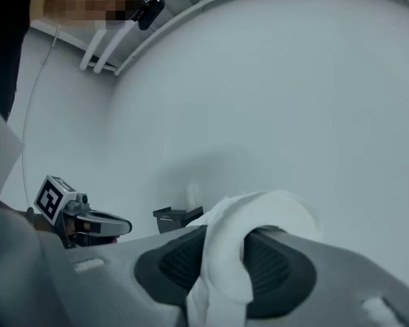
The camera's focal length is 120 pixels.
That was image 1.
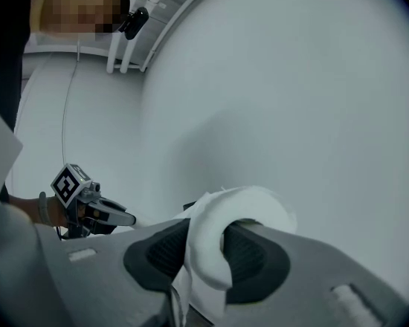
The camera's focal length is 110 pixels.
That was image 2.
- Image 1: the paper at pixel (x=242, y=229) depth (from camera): 8.0 centimetres
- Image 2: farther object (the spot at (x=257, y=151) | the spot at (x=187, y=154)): The spot at (x=187, y=154)
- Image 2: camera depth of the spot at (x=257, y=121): 26.2 centimetres
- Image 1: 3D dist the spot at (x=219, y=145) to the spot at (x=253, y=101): 21.3 centimetres
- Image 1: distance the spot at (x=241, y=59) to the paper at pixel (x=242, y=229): 67.6 centimetres
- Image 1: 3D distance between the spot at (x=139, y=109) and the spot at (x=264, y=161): 89.0 centimetres
